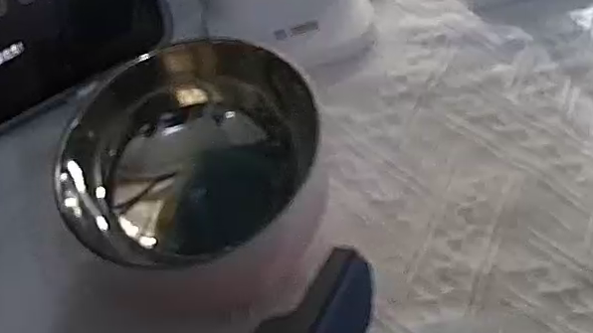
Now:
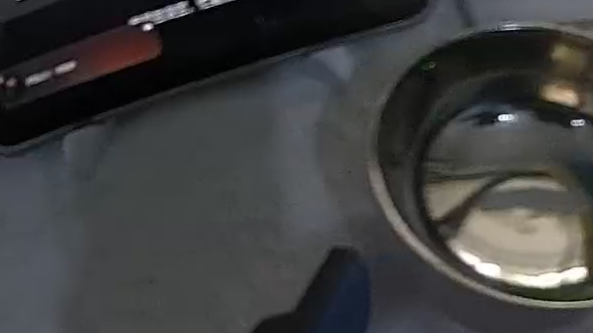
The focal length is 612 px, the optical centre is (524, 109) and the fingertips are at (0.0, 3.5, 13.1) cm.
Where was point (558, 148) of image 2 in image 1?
[216, 142]
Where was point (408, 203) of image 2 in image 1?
[93, 209]
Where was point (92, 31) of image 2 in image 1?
out of view
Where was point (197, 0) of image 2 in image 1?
out of view
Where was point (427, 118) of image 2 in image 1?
[113, 139]
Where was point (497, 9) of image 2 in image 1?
[228, 27]
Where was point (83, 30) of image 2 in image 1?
out of view
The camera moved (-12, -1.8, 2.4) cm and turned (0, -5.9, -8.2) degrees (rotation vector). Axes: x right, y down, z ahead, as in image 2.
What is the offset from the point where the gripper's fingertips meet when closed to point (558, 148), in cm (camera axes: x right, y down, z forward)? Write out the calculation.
In image 1: (216, 142)
Lens distortion: too large to triangulate
Estimated depth ≈ 23.1 cm
Right of the camera = (x − centre x) × depth ÷ focal length = (558 − 524) × 23.1 ÷ 612 = 1.3 cm
Down from the camera = (y − centre y) × depth ÷ focal length = (148 − 109) × 23.1 ÷ 612 = 1.5 cm
Offset = (right, down, depth) − fingertips = (1.3, 1.5, 23.1) − (0.0, 3.5, 13.1) = (1.3, -2.0, 10.0) cm
Would the fingertips close on that exact spot? no
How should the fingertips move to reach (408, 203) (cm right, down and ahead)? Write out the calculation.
In image 1: (93, 209)
Lens distortion: too large to triangulate
Estimated depth ≈ 19.2 cm
Right of the camera = (x − centre x) × depth ÷ focal length = (408 − 524) × 19.2 ÷ 612 = -3.6 cm
Down from the camera = (y − centre y) × depth ÷ focal length = (203 − 109) × 19.2 ÷ 612 = 2.9 cm
Offset = (right, down, depth) − fingertips = (-3.6, 2.9, 19.2) − (0.0, 3.5, 13.1) = (-3.6, -0.6, 6.1) cm
Would the fingertips close on that exact spot? no
